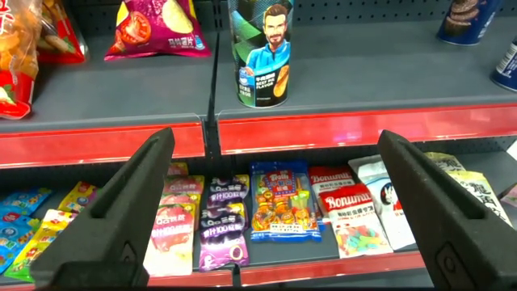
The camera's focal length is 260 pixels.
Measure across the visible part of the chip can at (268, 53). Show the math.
Real size ≈ 6.0 cm
Edge pixels: (233, 53), (289, 53)
Size in the image = 289 − 233 = 56 px
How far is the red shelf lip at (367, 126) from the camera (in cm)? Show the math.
Real size ≈ 3.9 cm
Edge pixels: (367, 111), (369, 144)
Size in the image = √((369 − 367)² + (144 − 111)²) = 33 px
Distance = focal length × real size ÷ size in the image = 260 × 3.9 ÷ 33 = 30.7 cm
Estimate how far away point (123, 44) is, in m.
0.41
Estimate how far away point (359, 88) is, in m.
0.33
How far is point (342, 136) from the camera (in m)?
0.30
